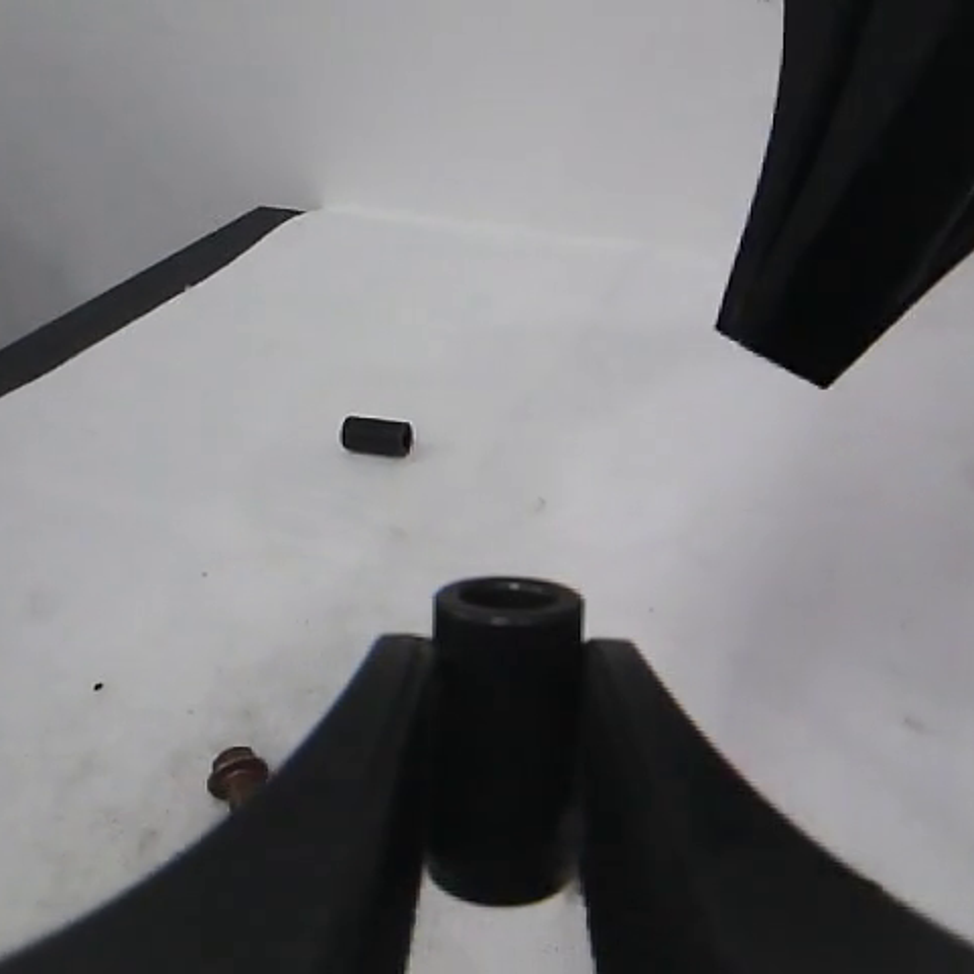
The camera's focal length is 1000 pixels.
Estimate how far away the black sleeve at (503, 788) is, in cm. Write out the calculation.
True size ≈ 3.5 cm
Endpoints: (500, 906), (510, 577)
Apparent size = √((510 − 500)² + (906 − 577)²) = 329 px
Depth = focal length × true size / apparent size = 1000 × 3.5 / 329 = 10.6 cm
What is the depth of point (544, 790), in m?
0.108
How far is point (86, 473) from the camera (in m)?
0.515
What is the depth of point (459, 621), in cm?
10.8
